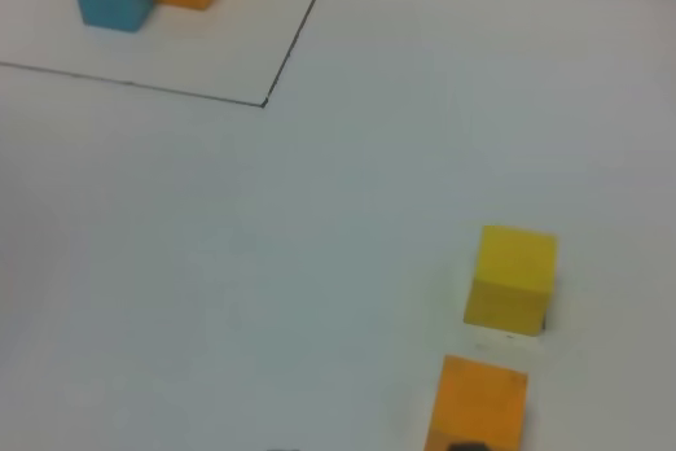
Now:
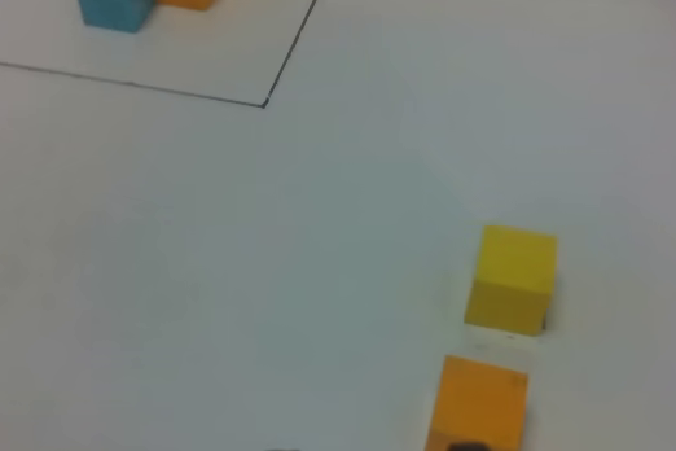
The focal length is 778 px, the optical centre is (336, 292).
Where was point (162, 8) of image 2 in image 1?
[162, 7]
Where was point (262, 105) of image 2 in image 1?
[261, 105]
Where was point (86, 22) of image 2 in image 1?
[85, 21]
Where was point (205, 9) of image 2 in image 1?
[204, 9]
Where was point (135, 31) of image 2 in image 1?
[134, 30]
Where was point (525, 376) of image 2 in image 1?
[524, 376]
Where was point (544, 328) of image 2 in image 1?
[544, 328]
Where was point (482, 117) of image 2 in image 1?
[482, 116]
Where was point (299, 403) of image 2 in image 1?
[298, 403]
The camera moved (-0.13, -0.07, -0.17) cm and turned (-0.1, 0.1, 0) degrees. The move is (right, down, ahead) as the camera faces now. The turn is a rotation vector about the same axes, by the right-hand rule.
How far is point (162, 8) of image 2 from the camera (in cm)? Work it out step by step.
Same point in image 1: (162, 7)
Lens distortion: small
Corrected for the turn = (162, 7) rotated by (0.1, -0.1, 0) degrees = (160, 5)
Disparity in y = 5 − 8 = -3 px, too small to triangulate
Depth by eye ≈ 63.4 cm
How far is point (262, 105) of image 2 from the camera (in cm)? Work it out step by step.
Same point in image 1: (261, 105)
Lens distortion: small
Corrected for the turn = (261, 105) rotated by (0.1, -0.1, 0) degrees = (260, 104)
Disparity in x = 260 − 262 = -2 px, too small to triangulate
Depth by eye ≈ 55.8 cm
